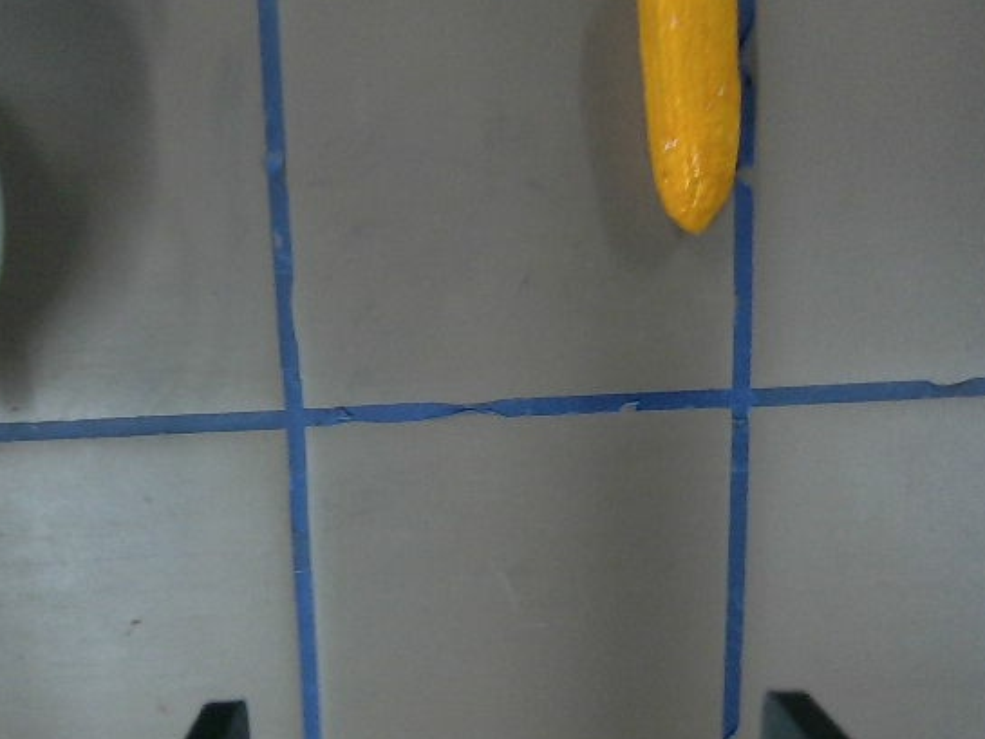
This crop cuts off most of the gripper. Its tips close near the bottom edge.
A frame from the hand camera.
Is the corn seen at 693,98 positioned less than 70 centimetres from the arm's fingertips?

Yep

